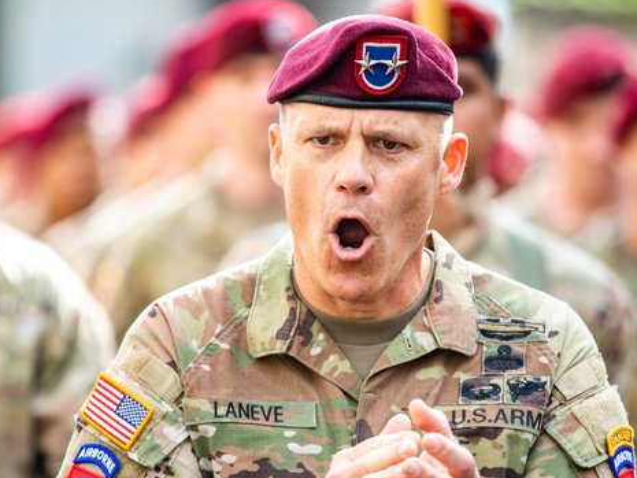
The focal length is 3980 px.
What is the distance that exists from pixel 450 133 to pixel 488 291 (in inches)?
14.6

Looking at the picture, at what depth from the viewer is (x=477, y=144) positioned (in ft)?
38.5

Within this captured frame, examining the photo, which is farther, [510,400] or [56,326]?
[56,326]

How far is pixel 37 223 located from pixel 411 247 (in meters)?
15.7

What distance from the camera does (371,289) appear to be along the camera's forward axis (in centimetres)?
743

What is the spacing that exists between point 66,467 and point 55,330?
155 inches

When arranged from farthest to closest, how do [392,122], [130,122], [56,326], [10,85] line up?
[10,85], [130,122], [56,326], [392,122]

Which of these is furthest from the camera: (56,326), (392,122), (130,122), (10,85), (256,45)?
(10,85)

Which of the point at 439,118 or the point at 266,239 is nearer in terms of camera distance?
the point at 439,118

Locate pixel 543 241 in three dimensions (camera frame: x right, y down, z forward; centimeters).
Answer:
(68, 1, 1201)

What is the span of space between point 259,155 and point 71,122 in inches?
254

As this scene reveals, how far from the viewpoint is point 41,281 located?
11546 millimetres

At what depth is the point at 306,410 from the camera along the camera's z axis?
7518 mm

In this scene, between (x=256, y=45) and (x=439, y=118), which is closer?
(x=439, y=118)

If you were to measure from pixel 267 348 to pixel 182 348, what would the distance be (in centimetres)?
17

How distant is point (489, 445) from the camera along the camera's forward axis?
24.6ft

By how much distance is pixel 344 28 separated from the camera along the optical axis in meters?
7.31

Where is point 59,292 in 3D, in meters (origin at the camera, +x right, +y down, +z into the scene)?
(-0.75, 0.16, 11.55)

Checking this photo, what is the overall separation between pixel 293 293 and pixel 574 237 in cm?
1246

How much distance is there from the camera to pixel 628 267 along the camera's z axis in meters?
17.0

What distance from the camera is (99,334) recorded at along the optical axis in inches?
458

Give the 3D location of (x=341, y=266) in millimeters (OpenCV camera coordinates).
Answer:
(43, 51, 7379)

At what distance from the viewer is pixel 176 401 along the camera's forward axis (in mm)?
7510
